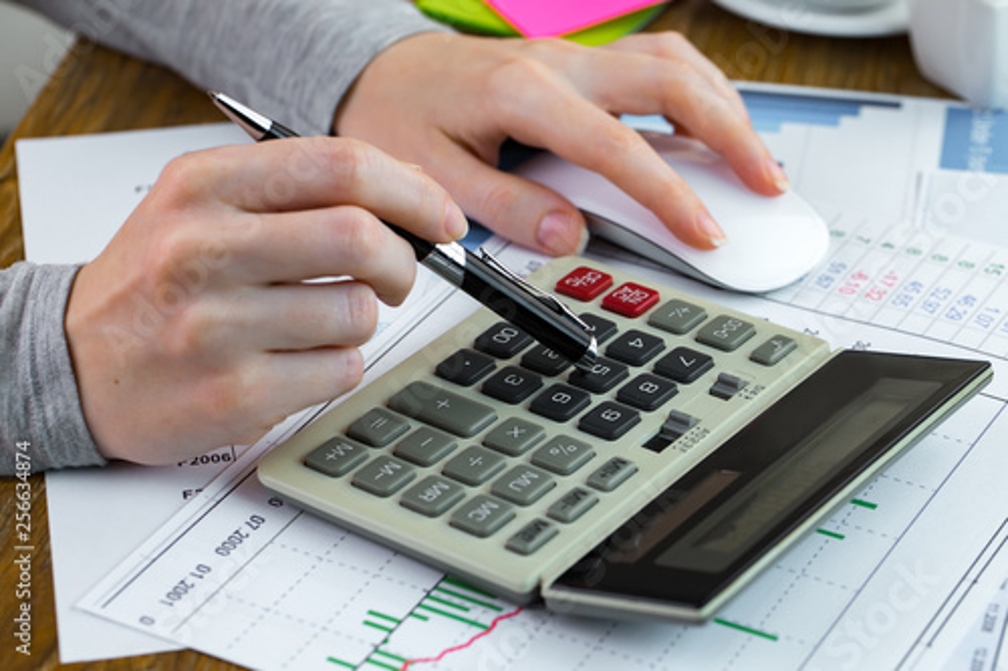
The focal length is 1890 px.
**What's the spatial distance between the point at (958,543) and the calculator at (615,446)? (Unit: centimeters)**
about 9cm

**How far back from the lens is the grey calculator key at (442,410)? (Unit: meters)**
about 0.51m

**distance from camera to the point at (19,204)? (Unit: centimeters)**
about 66cm

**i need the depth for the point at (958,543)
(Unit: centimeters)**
about 48cm

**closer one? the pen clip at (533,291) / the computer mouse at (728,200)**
the pen clip

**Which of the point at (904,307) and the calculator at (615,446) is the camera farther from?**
the point at (904,307)

